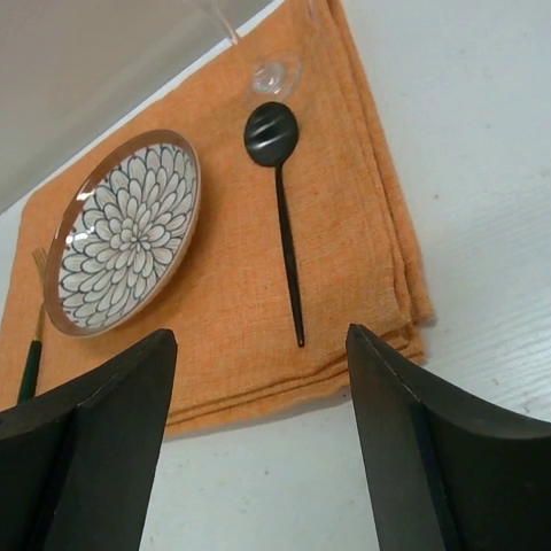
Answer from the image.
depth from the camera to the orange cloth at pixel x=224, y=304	13.0 inches
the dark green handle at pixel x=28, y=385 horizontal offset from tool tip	left: 9.4 inches
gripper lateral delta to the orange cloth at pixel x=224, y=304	left: 1.3 inches
